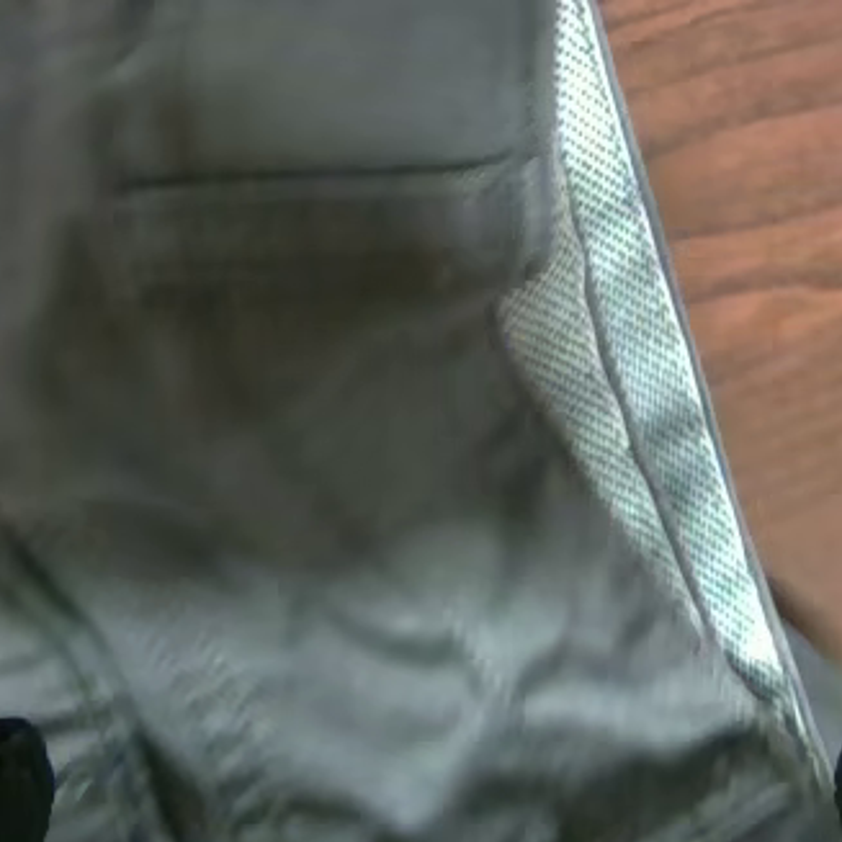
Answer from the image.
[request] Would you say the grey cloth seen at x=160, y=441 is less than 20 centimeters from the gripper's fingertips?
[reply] Yes
